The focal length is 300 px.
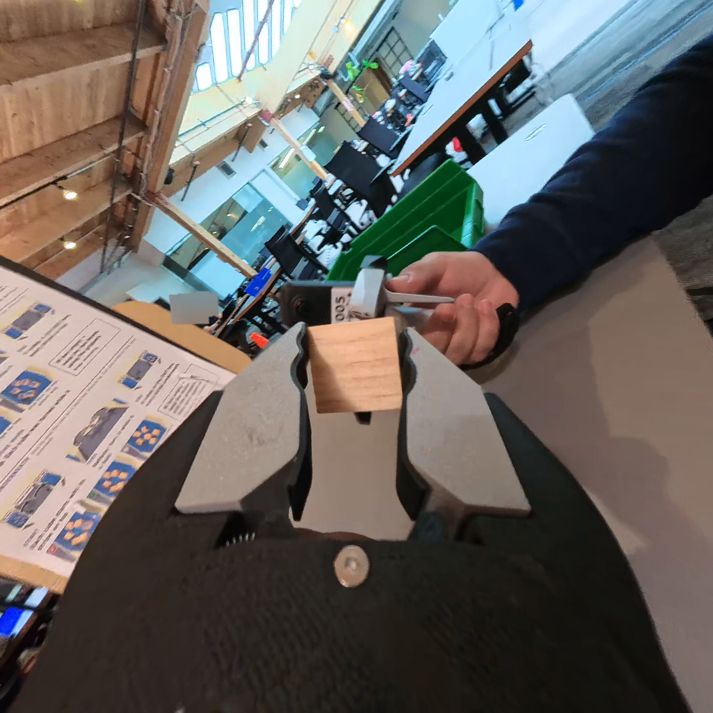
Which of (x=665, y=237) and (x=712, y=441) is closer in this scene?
(x=712, y=441)

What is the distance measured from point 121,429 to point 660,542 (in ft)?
1.70

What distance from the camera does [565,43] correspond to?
310.3cm

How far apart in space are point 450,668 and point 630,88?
2890mm

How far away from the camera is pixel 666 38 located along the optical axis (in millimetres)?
1834

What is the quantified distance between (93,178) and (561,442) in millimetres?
6682

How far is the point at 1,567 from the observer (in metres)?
0.31

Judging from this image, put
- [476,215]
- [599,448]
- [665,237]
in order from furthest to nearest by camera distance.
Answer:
[665,237] > [476,215] > [599,448]

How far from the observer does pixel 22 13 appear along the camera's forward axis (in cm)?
243.6

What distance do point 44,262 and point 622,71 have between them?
754.6cm

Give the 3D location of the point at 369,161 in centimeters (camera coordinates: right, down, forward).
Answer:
(9.8, -152.2, 233.7)

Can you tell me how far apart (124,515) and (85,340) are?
48.6 centimetres

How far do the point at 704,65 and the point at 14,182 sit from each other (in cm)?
523.2

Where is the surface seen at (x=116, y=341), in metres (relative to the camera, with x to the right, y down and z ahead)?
(-0.344, -0.023, 0.429)

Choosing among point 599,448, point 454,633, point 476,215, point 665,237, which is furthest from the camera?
point 665,237

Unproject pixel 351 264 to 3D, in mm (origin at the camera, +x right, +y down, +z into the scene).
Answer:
(-12, -205, 661)

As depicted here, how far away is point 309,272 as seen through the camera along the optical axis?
338.5 centimetres

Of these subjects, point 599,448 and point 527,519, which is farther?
point 599,448

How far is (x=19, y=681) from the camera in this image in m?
1.33

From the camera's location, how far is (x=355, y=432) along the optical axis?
39.9 cm

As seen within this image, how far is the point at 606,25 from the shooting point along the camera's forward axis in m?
2.62

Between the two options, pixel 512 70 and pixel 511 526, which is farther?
pixel 512 70

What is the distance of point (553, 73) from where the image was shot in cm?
283.6
